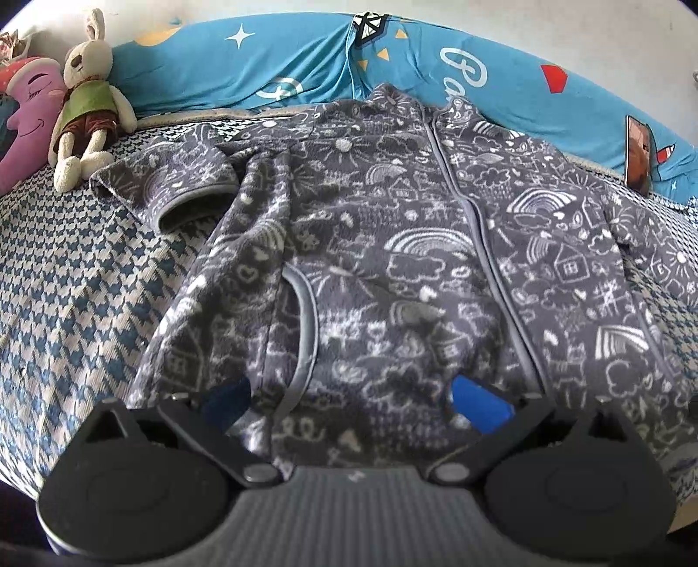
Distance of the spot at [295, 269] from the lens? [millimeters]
The spot at [295, 269] sits about 197 mm away.
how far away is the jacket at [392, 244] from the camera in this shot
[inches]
Depth: 9.2 in.
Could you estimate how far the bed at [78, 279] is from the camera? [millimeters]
About 193 mm from the camera.
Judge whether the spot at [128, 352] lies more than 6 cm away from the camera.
yes
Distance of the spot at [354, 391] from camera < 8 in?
yes
